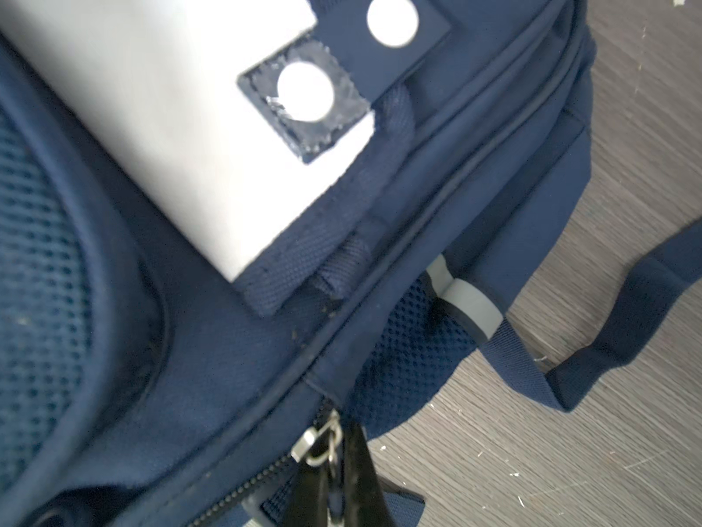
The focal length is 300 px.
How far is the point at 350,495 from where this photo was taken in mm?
63

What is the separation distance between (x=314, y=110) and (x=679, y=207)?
22.9 cm

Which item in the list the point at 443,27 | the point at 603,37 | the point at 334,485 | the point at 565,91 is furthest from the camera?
the point at 603,37

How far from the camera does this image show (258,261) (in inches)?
2.83

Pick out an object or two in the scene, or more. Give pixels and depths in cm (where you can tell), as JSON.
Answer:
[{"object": "zipper teeth", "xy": [241, 489]}, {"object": "loose navy strap", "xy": [617, 319], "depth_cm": 18.5}, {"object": "slider", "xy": [314, 440], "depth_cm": 7.7}]

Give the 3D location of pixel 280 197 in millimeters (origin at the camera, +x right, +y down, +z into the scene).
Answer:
(-18, -16, 75)

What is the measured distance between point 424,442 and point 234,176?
0.190m

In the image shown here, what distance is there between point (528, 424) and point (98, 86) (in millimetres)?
249

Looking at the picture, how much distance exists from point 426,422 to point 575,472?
0.324ft

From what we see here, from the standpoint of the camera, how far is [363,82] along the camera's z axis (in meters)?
0.079

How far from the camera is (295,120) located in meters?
0.074

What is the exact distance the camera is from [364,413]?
0.128 meters

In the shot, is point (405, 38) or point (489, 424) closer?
point (405, 38)

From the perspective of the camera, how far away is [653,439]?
0.190 meters

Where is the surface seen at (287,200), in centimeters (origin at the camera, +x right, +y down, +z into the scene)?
(-1.7, -1.5, 7.5)

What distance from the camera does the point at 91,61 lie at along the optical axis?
0.209 ft

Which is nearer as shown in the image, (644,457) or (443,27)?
(443,27)

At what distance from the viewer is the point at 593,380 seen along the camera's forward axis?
0.596 ft
